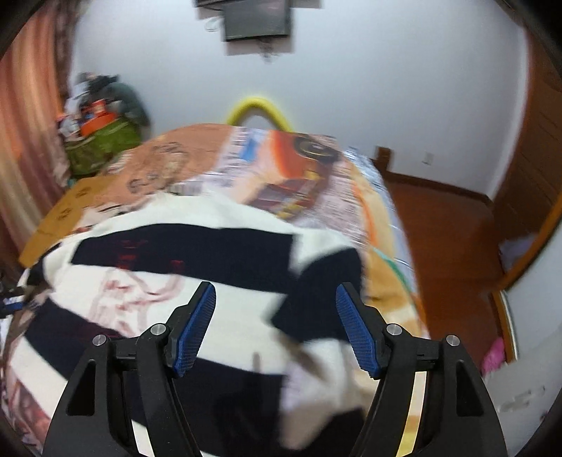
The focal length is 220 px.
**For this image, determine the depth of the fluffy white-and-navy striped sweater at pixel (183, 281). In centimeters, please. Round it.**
Around 26 centimeters.

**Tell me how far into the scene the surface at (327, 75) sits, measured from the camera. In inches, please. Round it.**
It's 40 inches away.

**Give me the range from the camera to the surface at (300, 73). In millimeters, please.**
It's about 1034 millimeters away.

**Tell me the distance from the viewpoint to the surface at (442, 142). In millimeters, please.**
Approximately 1129 millimeters.

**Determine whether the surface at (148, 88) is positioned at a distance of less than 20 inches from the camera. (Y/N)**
N

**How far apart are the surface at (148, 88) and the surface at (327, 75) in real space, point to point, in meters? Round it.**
The distance is about 1.26 meters.

